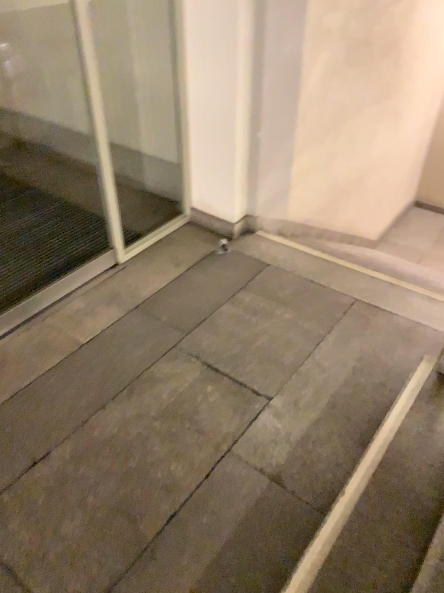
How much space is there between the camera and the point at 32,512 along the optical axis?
1718mm

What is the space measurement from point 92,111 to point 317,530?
270 centimetres

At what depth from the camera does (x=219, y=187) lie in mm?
3047

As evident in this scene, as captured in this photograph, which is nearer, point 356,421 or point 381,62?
point 356,421

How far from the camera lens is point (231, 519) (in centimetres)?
169

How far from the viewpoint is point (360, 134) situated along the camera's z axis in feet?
14.6

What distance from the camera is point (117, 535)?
5.42 ft

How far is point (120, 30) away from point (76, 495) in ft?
9.29

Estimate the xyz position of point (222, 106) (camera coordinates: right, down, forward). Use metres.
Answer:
(0.01, -1.03, 2.74)

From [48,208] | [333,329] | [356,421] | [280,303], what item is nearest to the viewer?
[356,421]

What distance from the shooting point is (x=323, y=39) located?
3.21 m

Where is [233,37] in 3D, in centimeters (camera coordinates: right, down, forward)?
(7, -132, 254)

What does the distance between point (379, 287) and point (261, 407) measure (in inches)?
43.2

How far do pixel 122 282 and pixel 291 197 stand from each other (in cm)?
164

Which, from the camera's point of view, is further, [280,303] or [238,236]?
[238,236]

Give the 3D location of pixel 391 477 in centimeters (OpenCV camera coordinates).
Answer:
(57, 63, 164)

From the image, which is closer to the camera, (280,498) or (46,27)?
(280,498)

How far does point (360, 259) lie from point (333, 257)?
32 cm

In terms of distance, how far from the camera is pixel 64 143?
4020mm

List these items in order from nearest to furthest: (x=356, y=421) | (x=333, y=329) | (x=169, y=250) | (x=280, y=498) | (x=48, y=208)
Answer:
(x=280, y=498), (x=356, y=421), (x=333, y=329), (x=169, y=250), (x=48, y=208)

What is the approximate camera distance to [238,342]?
239cm

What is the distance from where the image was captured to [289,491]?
177 centimetres

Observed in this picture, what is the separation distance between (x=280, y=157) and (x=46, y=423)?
2.33 metres
